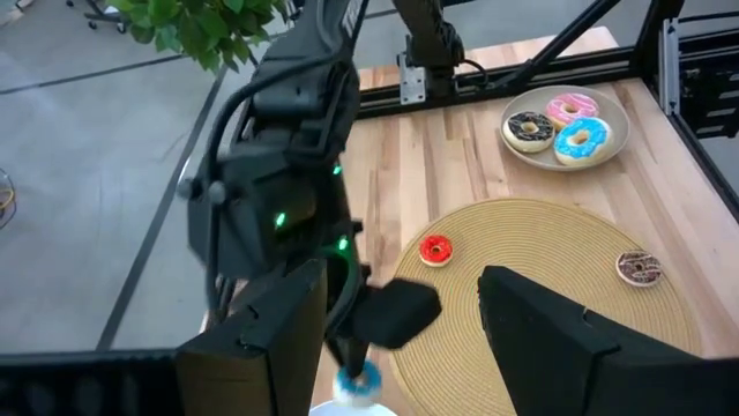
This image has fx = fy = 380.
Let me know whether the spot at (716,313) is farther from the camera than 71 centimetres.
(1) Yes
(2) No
(2) No
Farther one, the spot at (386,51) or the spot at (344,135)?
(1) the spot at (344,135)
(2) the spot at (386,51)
(2) the spot at (386,51)
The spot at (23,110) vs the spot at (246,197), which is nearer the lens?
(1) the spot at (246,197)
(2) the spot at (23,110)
(1) the spot at (246,197)
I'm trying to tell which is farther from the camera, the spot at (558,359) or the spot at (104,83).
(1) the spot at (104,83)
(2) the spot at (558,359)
(1) the spot at (104,83)
